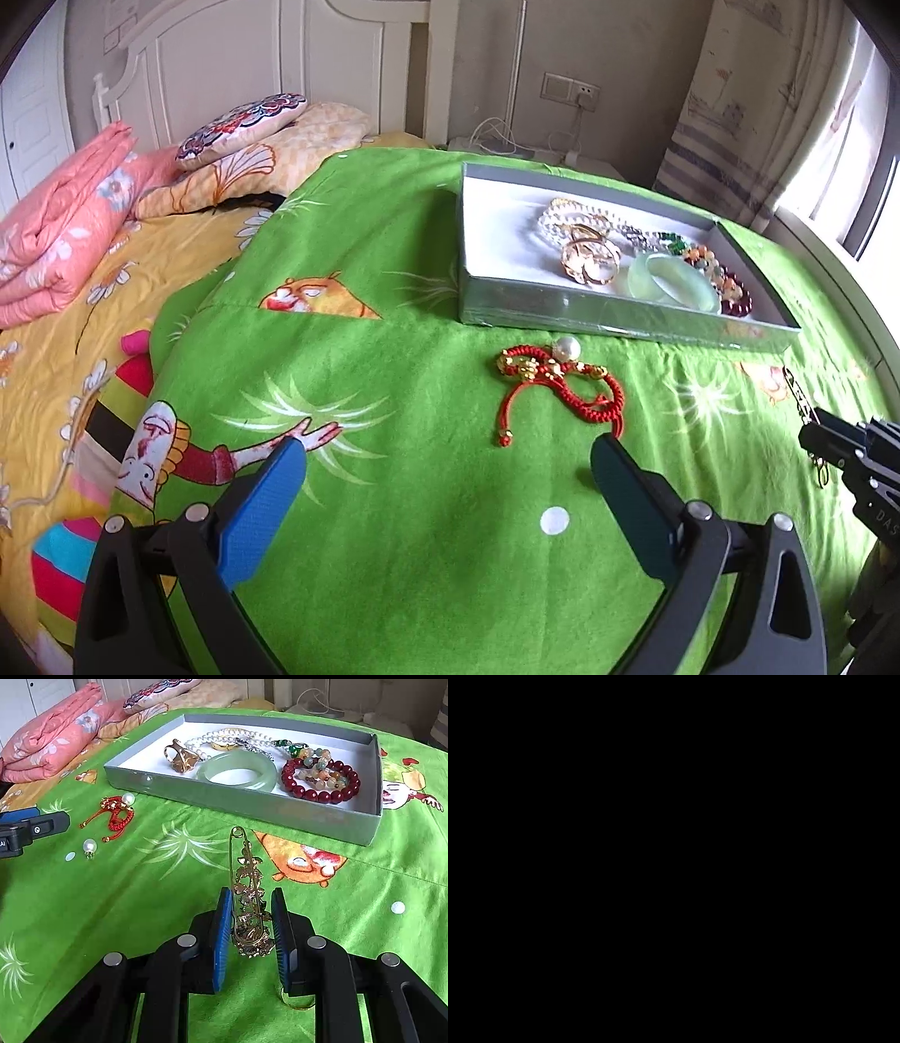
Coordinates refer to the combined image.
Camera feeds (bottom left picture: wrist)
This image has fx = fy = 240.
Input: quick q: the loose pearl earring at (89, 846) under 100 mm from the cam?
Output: no
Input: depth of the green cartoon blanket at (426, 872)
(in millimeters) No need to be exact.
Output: 132
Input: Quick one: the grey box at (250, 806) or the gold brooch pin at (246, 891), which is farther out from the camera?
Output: grey box
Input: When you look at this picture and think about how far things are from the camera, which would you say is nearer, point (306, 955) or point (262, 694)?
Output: point (306, 955)
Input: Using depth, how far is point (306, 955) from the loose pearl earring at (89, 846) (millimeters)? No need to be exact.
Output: 197
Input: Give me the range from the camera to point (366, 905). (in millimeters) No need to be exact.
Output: 131
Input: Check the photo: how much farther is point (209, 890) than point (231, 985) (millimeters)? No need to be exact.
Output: 41
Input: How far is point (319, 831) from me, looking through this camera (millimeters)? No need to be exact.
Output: 170
